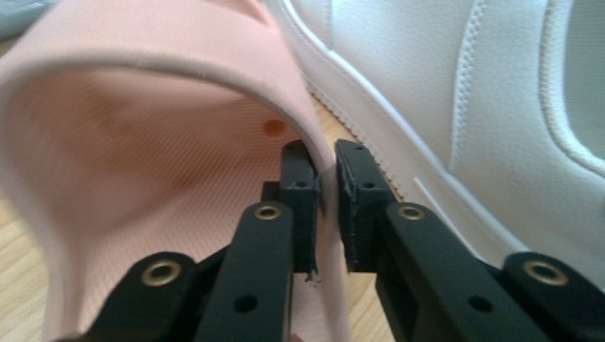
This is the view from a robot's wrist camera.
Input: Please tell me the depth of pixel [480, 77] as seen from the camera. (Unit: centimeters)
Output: 10.3
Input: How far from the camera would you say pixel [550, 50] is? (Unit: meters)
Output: 0.089
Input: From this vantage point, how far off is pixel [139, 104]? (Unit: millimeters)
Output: 142
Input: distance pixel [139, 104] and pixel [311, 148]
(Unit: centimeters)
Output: 9.4
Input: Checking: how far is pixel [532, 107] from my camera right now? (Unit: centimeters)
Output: 9.3
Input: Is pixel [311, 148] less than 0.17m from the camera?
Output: yes
